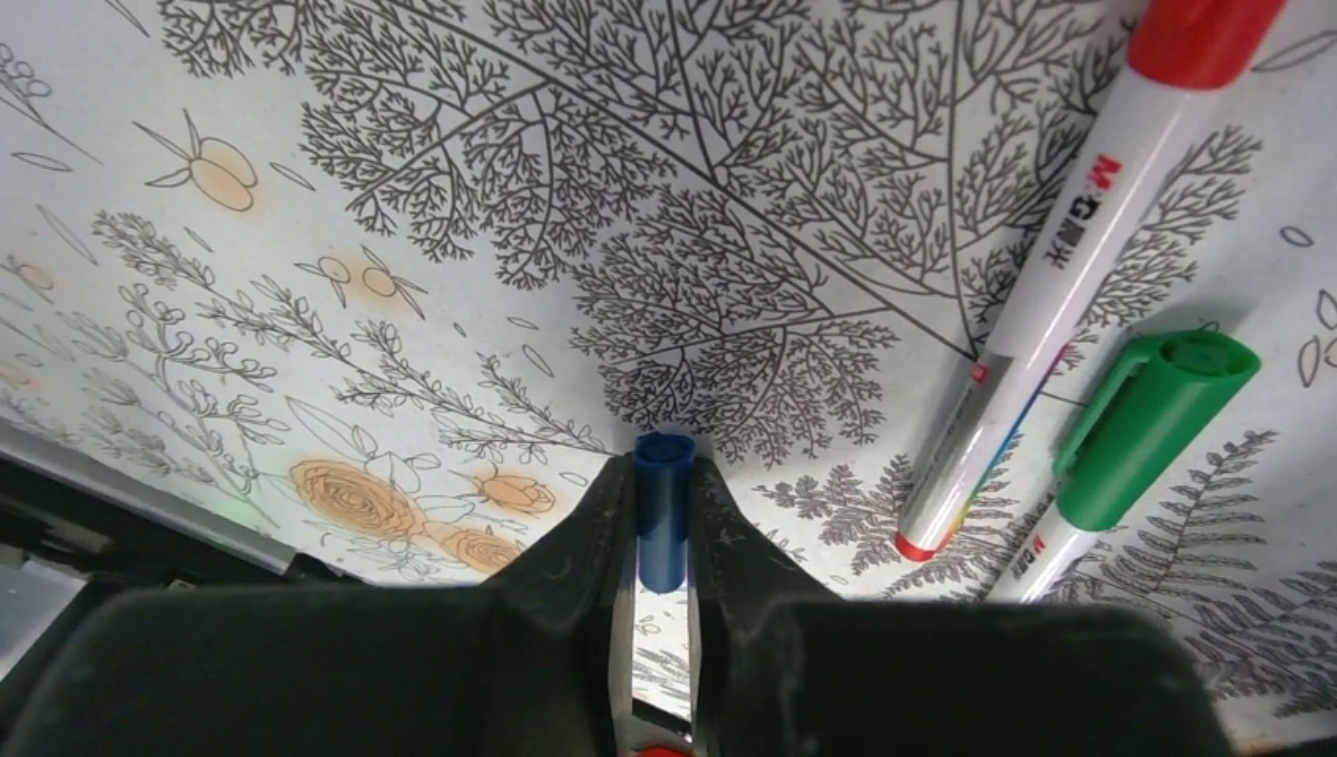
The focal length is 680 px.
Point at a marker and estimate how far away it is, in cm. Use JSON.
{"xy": [1181, 371], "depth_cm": 9.5}
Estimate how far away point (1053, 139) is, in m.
0.085
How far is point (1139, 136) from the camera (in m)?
0.073
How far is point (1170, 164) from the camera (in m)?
0.074
